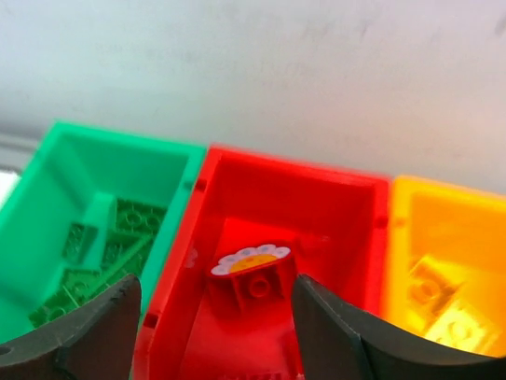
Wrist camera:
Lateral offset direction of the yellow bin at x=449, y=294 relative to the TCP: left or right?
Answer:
right
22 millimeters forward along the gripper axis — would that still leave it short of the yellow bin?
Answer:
Yep
